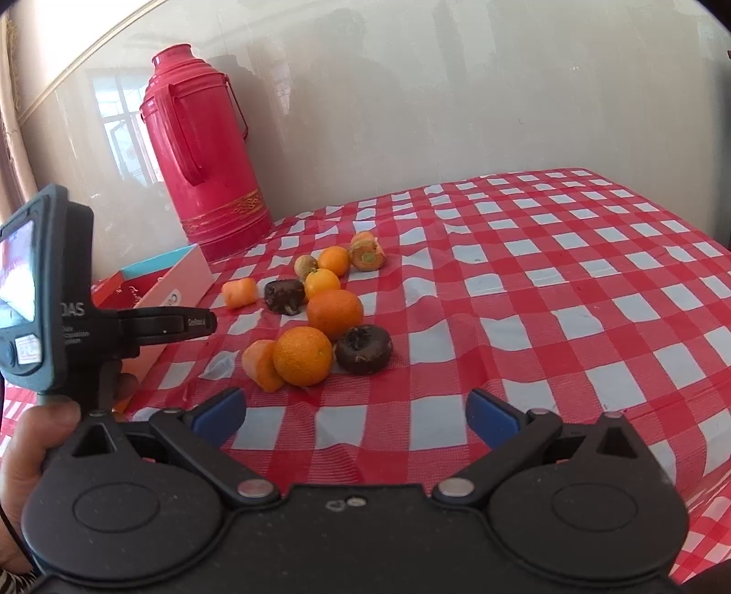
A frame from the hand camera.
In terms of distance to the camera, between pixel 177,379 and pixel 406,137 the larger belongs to pixel 406,137.
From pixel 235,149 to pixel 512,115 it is 460mm.
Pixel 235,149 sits 438mm from the camera.
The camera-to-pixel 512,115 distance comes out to 477mm.
